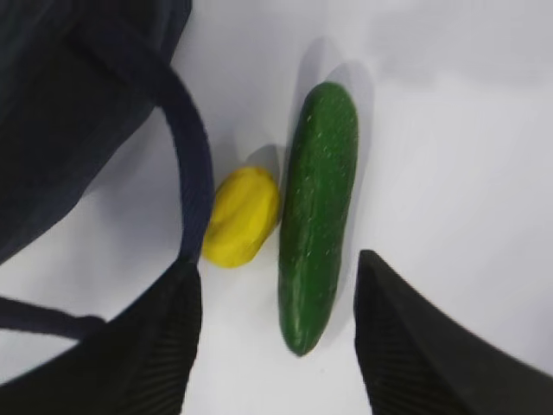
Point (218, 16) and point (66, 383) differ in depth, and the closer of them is point (66, 383).
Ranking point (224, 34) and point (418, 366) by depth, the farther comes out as point (224, 34).
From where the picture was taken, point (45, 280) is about 30.6 cm away.
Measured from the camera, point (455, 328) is 8.2 cm away.
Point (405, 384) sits 8.1 cm from the camera.
